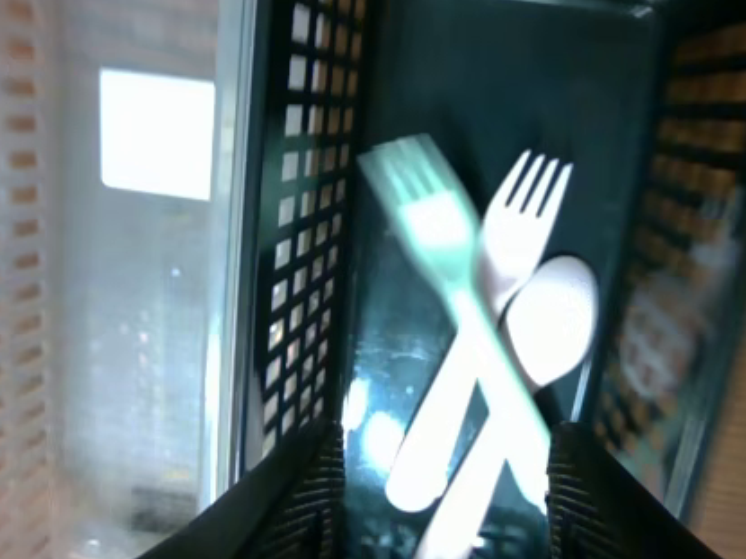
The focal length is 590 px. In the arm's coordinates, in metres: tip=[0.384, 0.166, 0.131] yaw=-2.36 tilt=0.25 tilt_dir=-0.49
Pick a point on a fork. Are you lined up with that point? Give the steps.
Fork: pixel (516, 218)
Going straight down, the gripper lands at: (468, 281)
Error right in the picture ≈ 0.017 m
Error up in the picture ≈ 0.024 m
Picture right, in the arm's axes = (cos(yaw), sin(yaw)) = (cos(-2.36), sin(-2.36)) = (-0.710, -0.704)
Picture up, in the arm's axes = (-sin(yaw), cos(yaw)) = (0.704, -0.710)
Move = error right · picture right + error up · picture up = 0.017 · (-0.710, -0.704) + 0.024 · (0.704, -0.710) = (0.005, -0.029) m
New position = tip + move = (0.384, 0.166) + (0.005, -0.029) = (0.389, 0.137) m
Distance to move = √(0.005² + (-0.029)²) = 0.029 m
Lined up (within 0.02 m)? 0.029 ≥ 0.02, so no
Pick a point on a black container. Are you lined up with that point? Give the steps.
Black container: pixel (506, 58)
Going straight down, the gripper lands at: (468, 281)
Error right in the picture ≈ 0.012 m
Error up in the picture ≈ 0.081 m
Picture right, in the arm's axes = (cos(yaw), sin(yaw)) = (cos(-2.36), sin(-2.36)) = (-0.710, -0.704)
Picture up, in the arm's axes = (-sin(yaw), cos(yaw)) = (0.704, -0.710)
Move = error right · picture right + error up · picture up = 0.012 · (-0.710, -0.704) + 0.081 · (0.704, -0.710) = (0.049, -0.066) m
New position = tip + move = (0.384, 0.166) + (0.049, -0.066) = (0.433, 0.100) m
Distance to move = √(0.049² + (-0.066)²) = 0.082 m
Lined up (within 0.02 m)? 0.082 ≥ 0.02, so no
